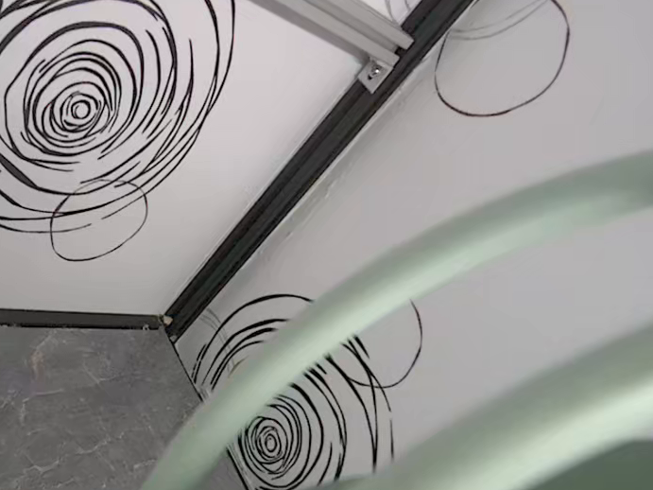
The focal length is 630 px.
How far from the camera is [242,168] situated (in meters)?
0.774

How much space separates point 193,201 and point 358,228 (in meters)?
0.192

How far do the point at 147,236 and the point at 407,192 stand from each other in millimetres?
292

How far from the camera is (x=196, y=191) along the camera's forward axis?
0.748 meters

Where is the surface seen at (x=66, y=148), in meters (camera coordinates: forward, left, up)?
(0.590, 0.250, 0.091)

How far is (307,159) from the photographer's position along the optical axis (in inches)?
31.69

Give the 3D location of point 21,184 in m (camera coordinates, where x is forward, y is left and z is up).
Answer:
(0.581, 0.296, 0.060)

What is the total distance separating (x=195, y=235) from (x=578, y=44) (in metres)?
0.416

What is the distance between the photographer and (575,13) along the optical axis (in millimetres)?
708

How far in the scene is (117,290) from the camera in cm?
78.8

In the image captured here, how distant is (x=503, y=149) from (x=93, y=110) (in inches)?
15.77

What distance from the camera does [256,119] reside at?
0.727 m

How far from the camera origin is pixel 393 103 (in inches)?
30.99

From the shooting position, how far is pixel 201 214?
0.784 meters

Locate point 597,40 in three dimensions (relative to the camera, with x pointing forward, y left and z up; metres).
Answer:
(0.694, -0.218, 0.161)

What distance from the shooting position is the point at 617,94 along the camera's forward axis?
2.231ft

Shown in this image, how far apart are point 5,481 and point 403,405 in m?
0.429
